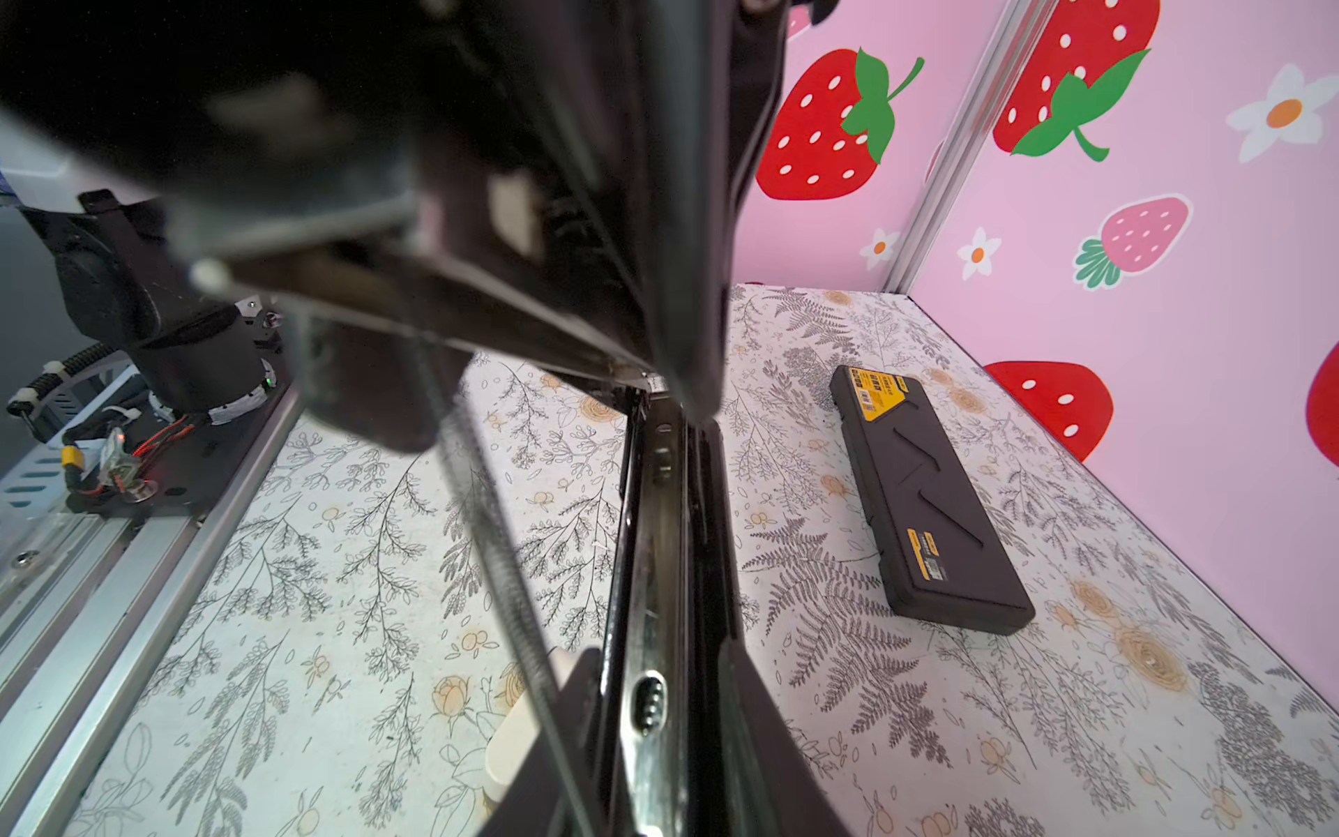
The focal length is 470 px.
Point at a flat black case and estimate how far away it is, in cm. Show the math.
Pixel: (936, 500)
Endpoints: (840, 366), (974, 629)
Span in pixels = √((974 − 840)² + (629 − 366)²) = 295 px
Actual span ≈ 24.5 cm
Distance from the camera = focal length × actual span / span in pixels = 470 × 24.5 / 295 = 39.0 cm
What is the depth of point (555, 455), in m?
0.372
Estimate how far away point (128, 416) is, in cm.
31.4
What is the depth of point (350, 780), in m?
0.213
